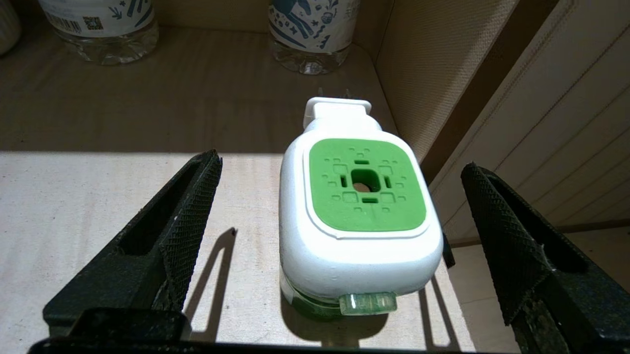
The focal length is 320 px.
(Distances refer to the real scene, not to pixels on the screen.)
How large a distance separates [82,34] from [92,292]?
0.228 meters

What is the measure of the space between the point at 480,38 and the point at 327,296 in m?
0.136

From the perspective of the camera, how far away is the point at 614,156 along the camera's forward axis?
0.743m

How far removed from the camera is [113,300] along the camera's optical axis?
0.061 m

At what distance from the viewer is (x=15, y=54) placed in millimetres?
233

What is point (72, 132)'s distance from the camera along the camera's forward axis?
195mm

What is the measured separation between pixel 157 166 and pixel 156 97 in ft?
0.216

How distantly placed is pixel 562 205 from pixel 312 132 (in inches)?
43.74

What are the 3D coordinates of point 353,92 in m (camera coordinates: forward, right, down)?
(0.259, 0.030, -0.070)

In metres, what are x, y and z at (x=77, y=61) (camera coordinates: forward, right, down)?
(0.239, -0.181, -0.089)

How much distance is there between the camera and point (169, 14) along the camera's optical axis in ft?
0.899

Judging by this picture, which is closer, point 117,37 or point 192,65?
point 117,37

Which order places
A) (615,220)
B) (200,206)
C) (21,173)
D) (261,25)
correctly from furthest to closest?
(615,220)
(261,25)
(21,173)
(200,206)

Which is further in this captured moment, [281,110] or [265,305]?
[281,110]

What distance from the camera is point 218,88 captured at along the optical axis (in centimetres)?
24.0

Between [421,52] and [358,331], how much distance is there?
0.169m

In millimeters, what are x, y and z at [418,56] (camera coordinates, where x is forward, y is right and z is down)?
(206, 67, -79)

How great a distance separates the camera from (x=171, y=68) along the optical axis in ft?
0.813

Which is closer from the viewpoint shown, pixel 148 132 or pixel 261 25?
pixel 148 132

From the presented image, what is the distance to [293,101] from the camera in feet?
0.798

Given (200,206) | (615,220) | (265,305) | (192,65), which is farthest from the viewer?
(615,220)

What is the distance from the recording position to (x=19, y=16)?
258mm

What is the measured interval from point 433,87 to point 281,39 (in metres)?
0.124
